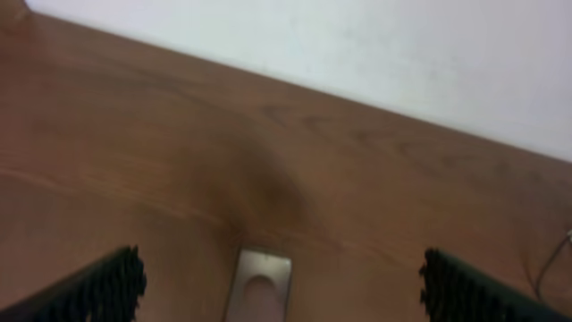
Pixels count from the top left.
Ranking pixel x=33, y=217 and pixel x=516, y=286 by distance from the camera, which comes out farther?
Pixel x=516, y=286
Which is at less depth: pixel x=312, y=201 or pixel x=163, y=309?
Pixel x=163, y=309
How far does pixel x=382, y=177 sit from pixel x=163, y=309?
Approx. 412 millimeters
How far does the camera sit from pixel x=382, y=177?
Approx. 546 millimeters
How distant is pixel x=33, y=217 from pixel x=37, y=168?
Approx. 77 millimeters
